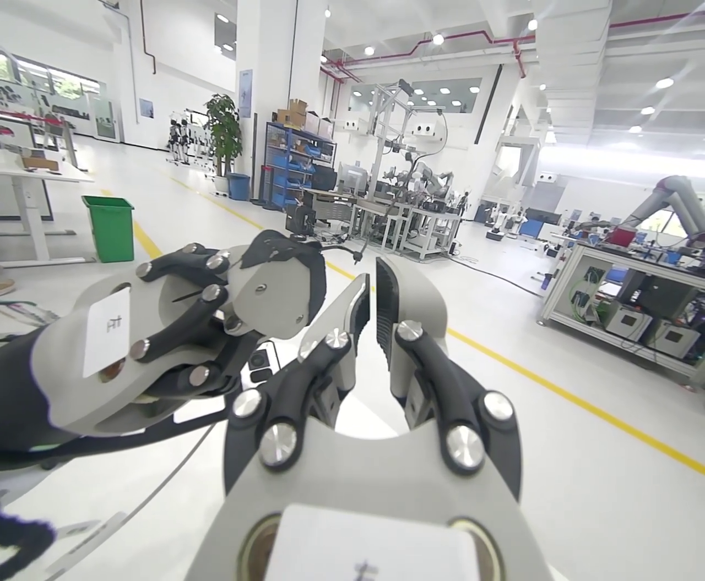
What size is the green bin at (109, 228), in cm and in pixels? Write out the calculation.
True span ≈ 52.3 cm
Edge pixels: (107, 198), (108, 262)
Span in the image = √((108 − 107)² + (262 − 198)²) = 64 px
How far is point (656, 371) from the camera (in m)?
2.247
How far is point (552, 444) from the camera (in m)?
1.306
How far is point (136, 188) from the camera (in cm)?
381.5
